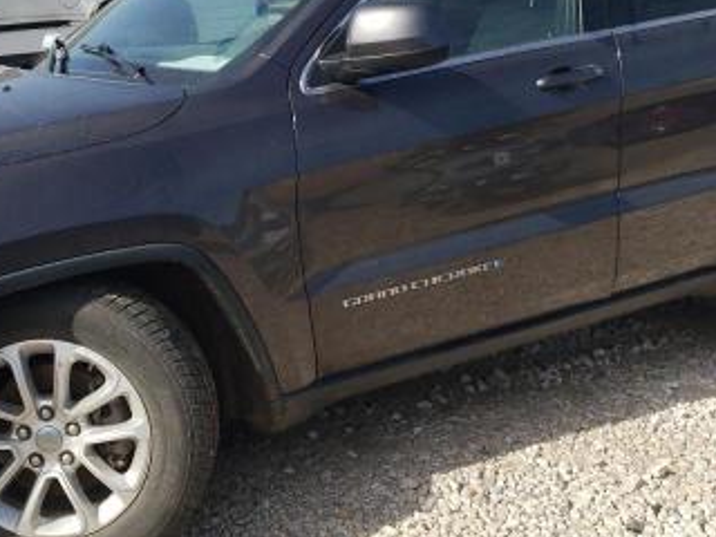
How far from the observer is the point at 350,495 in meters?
3.39

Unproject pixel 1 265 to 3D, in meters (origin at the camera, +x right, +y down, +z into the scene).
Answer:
(-0.85, -0.01, 2.59)

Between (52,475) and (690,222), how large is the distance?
228 cm

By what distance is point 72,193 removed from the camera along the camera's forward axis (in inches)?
105

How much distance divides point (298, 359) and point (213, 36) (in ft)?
3.40

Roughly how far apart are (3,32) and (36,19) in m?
0.28

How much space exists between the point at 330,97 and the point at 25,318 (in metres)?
1.02

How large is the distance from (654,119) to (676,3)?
17.6 inches

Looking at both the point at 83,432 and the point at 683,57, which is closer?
the point at 83,432

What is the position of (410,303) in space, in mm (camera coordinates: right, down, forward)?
(151, 101, 3226)

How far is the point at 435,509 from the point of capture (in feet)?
10.9

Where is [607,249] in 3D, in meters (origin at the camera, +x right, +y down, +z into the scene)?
(0.81, -0.06, 3.63)

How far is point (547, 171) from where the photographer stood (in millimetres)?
3418

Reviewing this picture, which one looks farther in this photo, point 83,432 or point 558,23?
point 558,23

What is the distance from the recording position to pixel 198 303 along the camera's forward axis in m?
2.95

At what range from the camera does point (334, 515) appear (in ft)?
10.8

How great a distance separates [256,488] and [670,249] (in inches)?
63.7

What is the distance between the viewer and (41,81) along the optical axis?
130 inches

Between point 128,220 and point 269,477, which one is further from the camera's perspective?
point 269,477

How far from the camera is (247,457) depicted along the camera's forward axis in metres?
3.63

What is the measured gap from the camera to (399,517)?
3270 mm
